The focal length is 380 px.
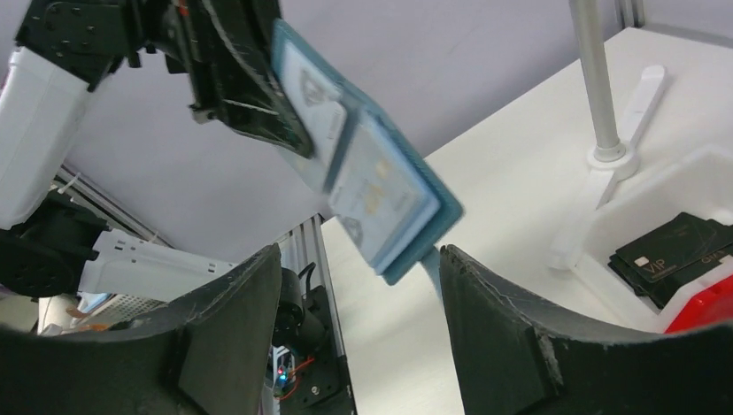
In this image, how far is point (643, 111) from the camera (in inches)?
20.96

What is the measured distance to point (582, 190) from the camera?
0.502 metres

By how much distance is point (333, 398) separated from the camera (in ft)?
1.671

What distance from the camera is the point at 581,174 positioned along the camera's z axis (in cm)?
54.2

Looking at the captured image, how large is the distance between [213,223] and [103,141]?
25.0cm

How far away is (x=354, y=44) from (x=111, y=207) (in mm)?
543

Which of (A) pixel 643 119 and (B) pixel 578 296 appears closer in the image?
(B) pixel 578 296

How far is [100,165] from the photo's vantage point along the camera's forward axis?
27.08 inches

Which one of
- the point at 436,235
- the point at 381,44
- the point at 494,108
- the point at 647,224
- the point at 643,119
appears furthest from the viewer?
the point at 494,108

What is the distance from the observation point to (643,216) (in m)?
0.411

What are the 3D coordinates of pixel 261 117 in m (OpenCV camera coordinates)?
(-0.075, -0.065, 0.273)

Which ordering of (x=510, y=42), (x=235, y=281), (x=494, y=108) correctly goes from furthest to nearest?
(x=494, y=108) → (x=510, y=42) → (x=235, y=281)

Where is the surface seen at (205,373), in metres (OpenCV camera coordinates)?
(-0.032, 0.033, 0.076)

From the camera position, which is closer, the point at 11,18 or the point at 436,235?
the point at 436,235

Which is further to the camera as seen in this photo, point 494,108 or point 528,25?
point 494,108

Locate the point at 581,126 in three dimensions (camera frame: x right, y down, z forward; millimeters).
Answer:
(337, -127, 601)

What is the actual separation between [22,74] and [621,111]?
71.1cm

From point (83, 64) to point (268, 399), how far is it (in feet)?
1.600

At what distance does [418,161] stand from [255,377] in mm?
123

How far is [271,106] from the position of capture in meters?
0.258

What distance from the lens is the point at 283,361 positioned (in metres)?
0.581

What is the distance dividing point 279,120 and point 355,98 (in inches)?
2.93

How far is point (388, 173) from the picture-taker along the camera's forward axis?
8.09 inches
